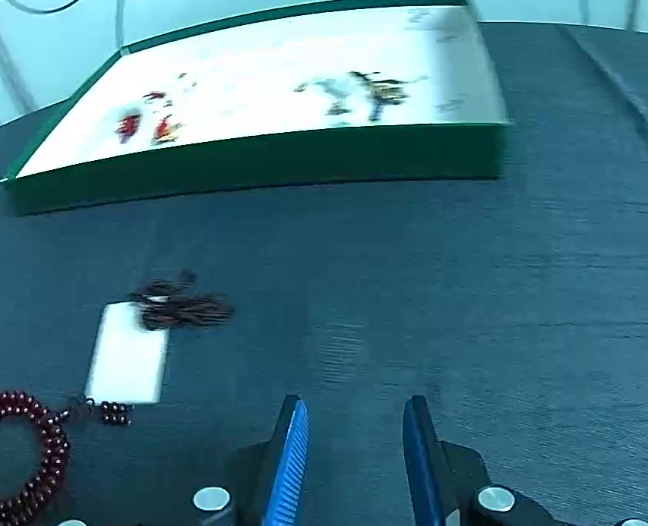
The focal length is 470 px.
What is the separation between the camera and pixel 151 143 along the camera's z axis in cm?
31.2

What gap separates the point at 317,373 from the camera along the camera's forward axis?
0.568 feet

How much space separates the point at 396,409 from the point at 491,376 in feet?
0.121

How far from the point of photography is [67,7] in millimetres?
397

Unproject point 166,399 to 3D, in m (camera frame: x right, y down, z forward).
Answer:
(-0.065, 0.054, 0.177)

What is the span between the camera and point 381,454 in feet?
0.486

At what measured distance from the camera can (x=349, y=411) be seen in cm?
16.1

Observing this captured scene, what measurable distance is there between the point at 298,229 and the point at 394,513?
0.453 feet

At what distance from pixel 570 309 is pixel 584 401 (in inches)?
1.62

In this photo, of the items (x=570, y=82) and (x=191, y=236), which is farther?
(x=570, y=82)

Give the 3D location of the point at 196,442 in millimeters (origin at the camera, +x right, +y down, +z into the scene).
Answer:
(-49, 67, 163)

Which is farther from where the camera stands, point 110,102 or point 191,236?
point 110,102

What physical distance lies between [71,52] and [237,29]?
21.8cm

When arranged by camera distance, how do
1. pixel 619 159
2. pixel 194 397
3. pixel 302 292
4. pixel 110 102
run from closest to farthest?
pixel 194 397 < pixel 302 292 < pixel 619 159 < pixel 110 102

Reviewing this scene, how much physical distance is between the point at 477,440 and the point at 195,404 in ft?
0.351

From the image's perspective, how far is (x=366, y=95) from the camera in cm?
28.6

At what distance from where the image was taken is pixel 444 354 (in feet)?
0.552

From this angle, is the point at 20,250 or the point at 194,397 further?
the point at 20,250

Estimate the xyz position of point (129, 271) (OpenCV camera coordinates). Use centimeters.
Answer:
(-10.2, 0.3, 23.2)

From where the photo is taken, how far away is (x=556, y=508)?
122mm

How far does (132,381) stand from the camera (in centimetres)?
18.2

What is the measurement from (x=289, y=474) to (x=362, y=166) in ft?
0.566

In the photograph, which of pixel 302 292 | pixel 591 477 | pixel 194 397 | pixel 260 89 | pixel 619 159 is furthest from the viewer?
pixel 260 89
